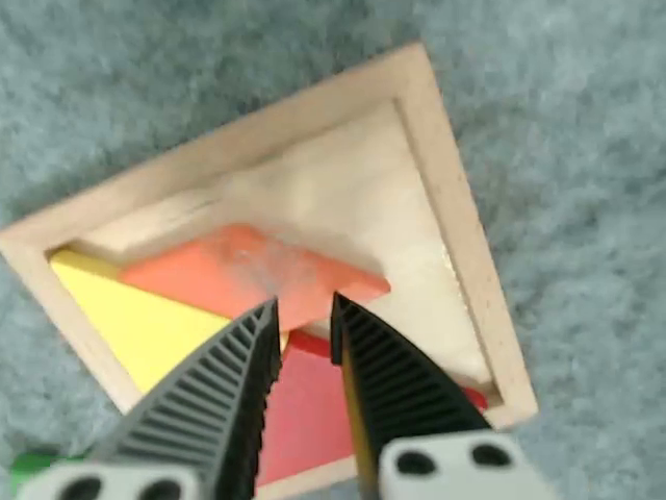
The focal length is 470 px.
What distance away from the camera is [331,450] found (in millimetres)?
168

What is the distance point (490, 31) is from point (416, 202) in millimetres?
47

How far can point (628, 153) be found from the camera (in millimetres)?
131

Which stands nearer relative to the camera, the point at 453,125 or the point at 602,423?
the point at 453,125

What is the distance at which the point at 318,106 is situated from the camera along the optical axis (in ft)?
0.397

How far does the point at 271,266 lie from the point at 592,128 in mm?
96

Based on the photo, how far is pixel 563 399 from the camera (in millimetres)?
165

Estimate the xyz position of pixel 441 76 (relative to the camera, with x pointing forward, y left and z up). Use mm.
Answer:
(124, -31, 44)

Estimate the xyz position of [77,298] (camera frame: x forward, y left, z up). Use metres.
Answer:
(0.141, 0.073, -0.016)

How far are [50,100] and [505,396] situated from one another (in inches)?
6.59

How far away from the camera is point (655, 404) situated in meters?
0.169

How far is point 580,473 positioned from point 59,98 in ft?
0.725

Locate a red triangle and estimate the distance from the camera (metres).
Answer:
[303,410], 0.159 metres

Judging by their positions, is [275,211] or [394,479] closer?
[394,479]

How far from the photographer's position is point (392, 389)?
92mm

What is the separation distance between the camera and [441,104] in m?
0.119

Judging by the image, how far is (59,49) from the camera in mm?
124

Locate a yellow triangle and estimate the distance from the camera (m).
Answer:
[142,323], 0.146 m
